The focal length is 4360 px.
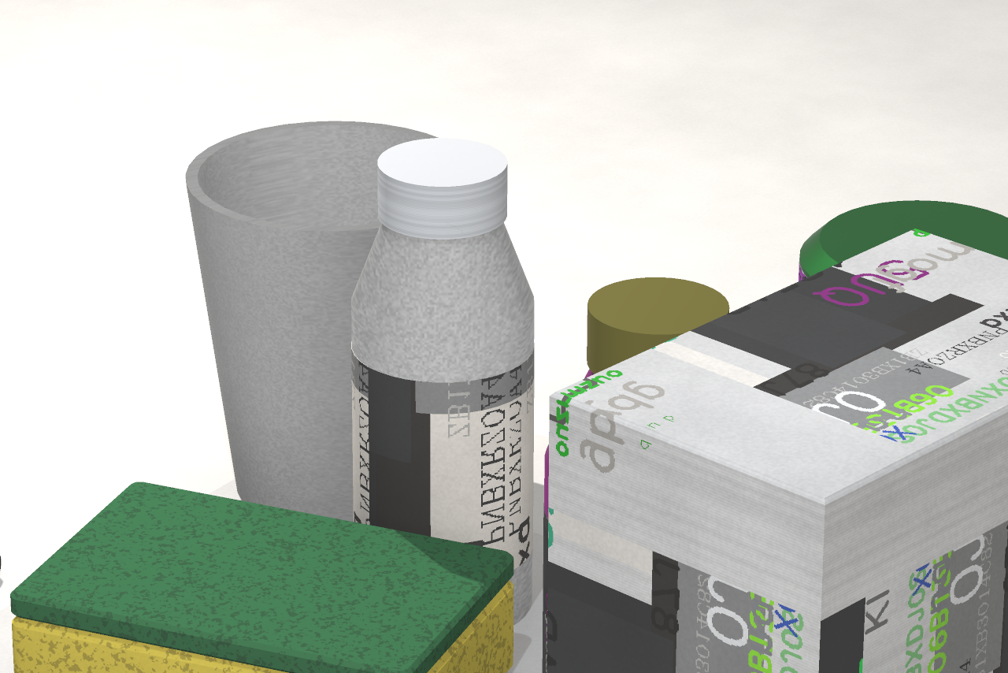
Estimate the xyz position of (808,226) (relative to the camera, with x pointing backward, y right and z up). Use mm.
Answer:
(-1266, 88, 32)

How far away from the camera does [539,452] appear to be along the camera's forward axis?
44.40 inches

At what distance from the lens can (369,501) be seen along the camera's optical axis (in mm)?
1026

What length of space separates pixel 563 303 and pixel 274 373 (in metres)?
0.167

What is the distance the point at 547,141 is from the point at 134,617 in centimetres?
38.1

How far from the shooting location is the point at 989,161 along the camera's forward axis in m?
1.312

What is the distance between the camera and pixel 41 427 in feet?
3.742

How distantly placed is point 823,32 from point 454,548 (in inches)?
17.52

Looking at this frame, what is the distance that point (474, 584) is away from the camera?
99.3cm

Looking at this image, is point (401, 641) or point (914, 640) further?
point (401, 641)

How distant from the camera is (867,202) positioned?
50.48 inches

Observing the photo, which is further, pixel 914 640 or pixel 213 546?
pixel 213 546

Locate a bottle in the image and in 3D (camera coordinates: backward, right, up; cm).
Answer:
[446, 358], at (-100.2, -1.3, -0.5)

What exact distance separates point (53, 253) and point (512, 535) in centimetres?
26.2

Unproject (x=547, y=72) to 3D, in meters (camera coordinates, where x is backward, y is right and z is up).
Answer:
(-1.379, 0.014, 0.083)

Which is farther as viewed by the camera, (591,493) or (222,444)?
(222,444)

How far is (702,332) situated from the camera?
31.19 inches

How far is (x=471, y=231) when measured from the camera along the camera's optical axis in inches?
39.28
